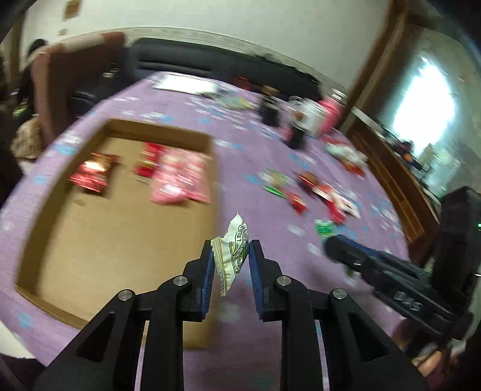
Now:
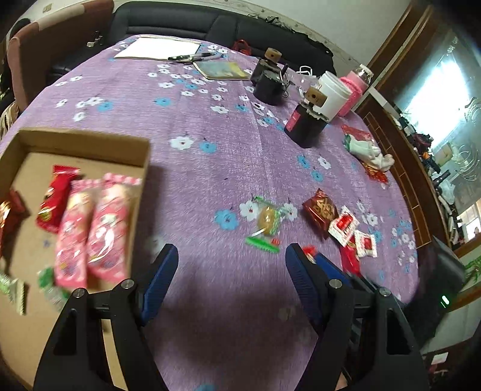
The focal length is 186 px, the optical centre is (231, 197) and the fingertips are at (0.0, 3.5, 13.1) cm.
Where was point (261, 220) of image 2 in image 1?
[273, 181]
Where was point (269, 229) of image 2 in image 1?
[278, 184]
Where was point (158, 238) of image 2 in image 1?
[220, 183]
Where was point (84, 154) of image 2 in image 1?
[162, 140]
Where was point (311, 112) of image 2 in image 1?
[298, 127]
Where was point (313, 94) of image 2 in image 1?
[298, 115]
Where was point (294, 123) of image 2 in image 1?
[287, 135]
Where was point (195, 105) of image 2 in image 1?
[224, 124]
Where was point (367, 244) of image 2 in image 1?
[346, 204]
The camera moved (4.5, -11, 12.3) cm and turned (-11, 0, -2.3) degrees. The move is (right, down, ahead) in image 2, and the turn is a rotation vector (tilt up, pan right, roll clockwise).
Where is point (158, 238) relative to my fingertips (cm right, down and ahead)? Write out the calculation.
In image 1: (220, 183)
Lens distortion: small
Without the rotation = (220, 183) rotated by (11, 0, 2.3) degrees = (221, 146)
Parallax in y = 146 − 238 = -92 px
Pixels from centre = 146 − 197 = -51 px
Depth = (focal length × move down − pixels from centre × move ahead) ÷ parallax = (186 × (-11) − (-51) × 12.3) ÷ (-92) = (-2046 − (-627.3)) ÷ (-92) = -1418.7 ÷ (-92) = 15.4 cm
Right of the camera ≈ -6.5 cm
Down from the camera ≈ 3.7 cm
From the fingertips = (right, down, depth) − fingertips = (-6.5, 3.7, 15.4) − (0.0, 3.5, 13.1) = (-6.5, 0.2, 2.3) cm
Would closing now pinch that exact spot? no
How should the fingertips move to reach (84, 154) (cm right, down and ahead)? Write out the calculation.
In image 1: (162, 140)
Lens distortion: too large to triangulate
Estimated depth ≈ 14.4 cm
Right of the camera ≈ -15.2 cm
Down from the camera ≈ -4.5 cm
From the fingertips = (right, down, depth) − fingertips = (-15.2, -4.5, 14.4) − (0.0, 3.5, 13.1) = (-15.2, -8.0, 1.3) cm
Would closing now pinch that exact spot? no
